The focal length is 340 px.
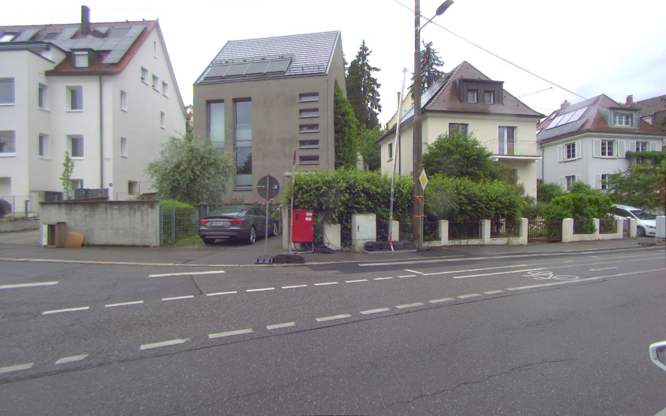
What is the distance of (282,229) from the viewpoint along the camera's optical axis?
11.3 m

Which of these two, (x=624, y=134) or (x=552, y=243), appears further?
(x=624, y=134)

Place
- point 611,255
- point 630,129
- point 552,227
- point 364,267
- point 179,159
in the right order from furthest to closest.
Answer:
point 630,129 → point 552,227 → point 179,159 → point 611,255 → point 364,267

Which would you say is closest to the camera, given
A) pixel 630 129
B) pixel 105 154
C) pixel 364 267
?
pixel 364 267

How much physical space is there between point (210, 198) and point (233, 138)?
5.40m

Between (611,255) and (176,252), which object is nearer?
(176,252)

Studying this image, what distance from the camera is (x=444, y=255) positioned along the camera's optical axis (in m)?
10.6

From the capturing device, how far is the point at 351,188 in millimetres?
11481

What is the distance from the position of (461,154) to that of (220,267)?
14744 millimetres

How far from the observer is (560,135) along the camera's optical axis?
109ft

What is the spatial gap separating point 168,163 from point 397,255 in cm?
1048

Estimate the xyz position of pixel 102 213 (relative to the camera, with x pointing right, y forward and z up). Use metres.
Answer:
(-7.94, 11.65, -0.11)

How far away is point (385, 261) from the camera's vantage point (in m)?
9.34

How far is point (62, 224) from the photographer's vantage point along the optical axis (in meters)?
11.7

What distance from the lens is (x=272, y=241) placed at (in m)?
12.6

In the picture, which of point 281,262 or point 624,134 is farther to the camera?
point 624,134

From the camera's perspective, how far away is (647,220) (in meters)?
21.7

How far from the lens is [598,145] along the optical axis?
3147cm

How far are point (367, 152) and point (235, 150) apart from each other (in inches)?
889

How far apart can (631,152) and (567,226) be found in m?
21.5

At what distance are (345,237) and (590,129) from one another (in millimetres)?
30937

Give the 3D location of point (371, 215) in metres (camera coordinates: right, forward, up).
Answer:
(1.23, 11.62, -0.15)

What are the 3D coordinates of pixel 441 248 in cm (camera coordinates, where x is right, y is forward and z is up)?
(372, 1198, -128)
